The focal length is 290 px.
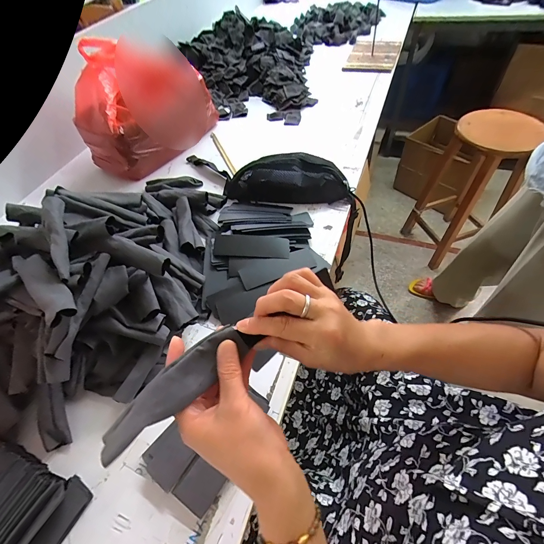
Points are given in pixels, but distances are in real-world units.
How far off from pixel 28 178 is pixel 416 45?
1.821m

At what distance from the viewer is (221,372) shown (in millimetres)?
269

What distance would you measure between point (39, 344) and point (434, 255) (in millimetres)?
1492

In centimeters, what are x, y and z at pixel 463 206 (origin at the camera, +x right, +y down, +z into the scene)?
(80.0, -27.2, 122.4)

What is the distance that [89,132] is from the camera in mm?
722

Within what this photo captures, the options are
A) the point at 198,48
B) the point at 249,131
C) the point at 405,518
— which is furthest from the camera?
the point at 198,48

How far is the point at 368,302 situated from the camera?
0.687 metres

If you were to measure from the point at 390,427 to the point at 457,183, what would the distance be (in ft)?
4.725

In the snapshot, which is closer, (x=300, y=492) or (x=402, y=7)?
(x=300, y=492)

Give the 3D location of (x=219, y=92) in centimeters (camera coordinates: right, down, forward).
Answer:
(-18.8, -64.0, 104.4)

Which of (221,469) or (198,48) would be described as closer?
(221,469)

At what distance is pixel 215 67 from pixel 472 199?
1.117m

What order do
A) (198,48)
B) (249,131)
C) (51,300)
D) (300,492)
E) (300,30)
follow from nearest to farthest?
(300,492) < (51,300) < (249,131) < (198,48) < (300,30)

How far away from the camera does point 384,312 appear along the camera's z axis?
2.178 ft

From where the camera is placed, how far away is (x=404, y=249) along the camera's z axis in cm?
153.0

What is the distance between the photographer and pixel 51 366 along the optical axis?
14.88 inches

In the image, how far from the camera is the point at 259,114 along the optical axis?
959mm

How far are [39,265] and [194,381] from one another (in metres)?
0.330

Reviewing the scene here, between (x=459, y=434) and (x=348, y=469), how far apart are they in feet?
0.606

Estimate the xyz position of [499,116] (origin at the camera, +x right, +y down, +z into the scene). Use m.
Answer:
(0.821, -0.559, 1.058)

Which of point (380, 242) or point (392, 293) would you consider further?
point (380, 242)

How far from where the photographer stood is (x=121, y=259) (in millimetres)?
439

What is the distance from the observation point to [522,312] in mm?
684
